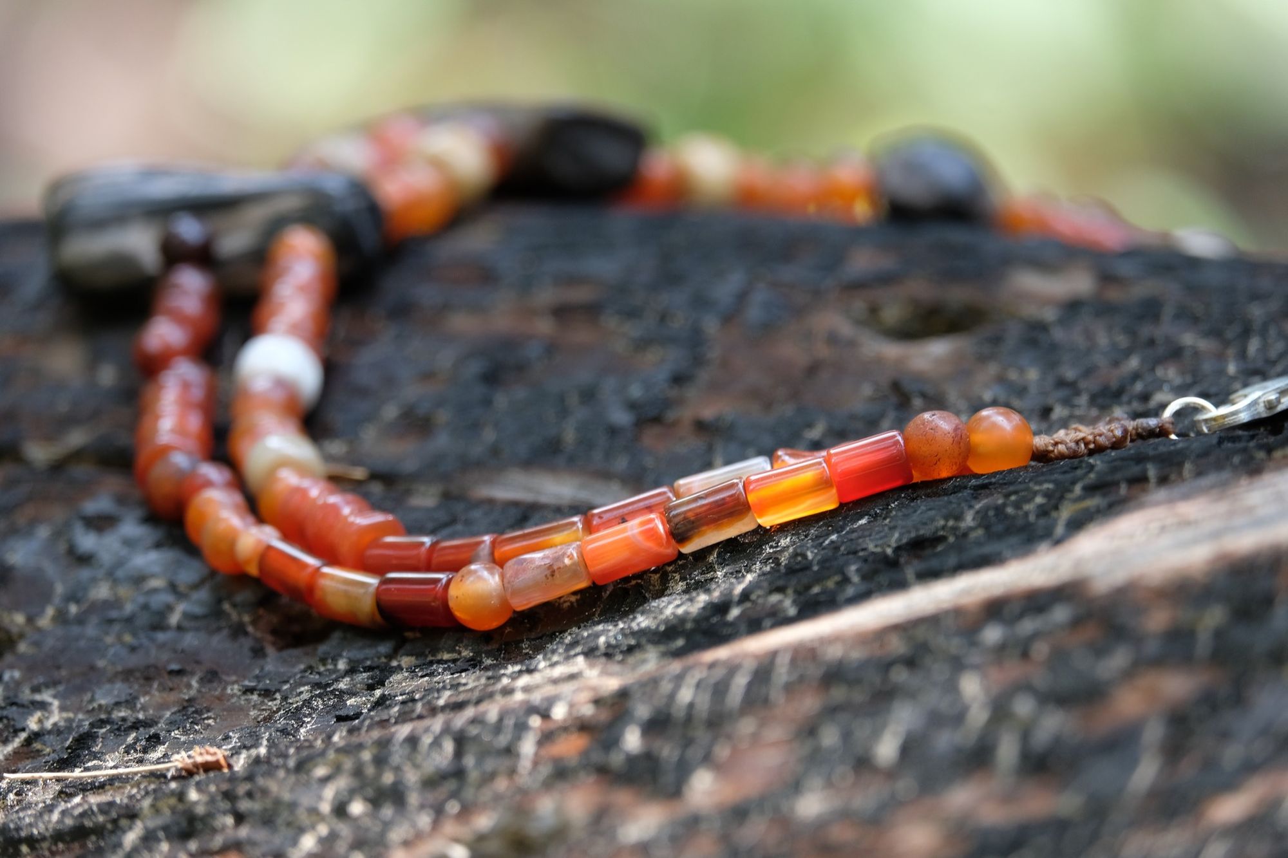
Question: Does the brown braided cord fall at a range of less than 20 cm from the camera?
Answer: yes

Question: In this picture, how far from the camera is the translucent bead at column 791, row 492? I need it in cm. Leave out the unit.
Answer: 13.5

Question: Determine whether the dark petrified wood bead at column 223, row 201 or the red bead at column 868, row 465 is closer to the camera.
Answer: red bead

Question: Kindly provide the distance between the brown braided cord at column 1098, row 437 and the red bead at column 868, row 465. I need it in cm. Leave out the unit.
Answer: 1.9

